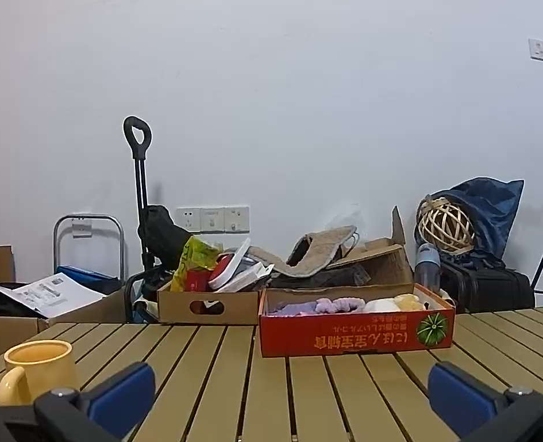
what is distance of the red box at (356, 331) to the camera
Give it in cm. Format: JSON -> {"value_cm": 67.2}
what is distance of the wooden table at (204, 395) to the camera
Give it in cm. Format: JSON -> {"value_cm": 53.0}
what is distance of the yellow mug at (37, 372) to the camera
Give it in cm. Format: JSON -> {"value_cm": 43.4}
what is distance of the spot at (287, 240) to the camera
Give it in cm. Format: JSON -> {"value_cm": 148.8}
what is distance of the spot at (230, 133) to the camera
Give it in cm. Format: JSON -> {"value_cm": 149.0}
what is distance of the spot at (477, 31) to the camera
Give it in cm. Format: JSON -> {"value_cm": 144.0}
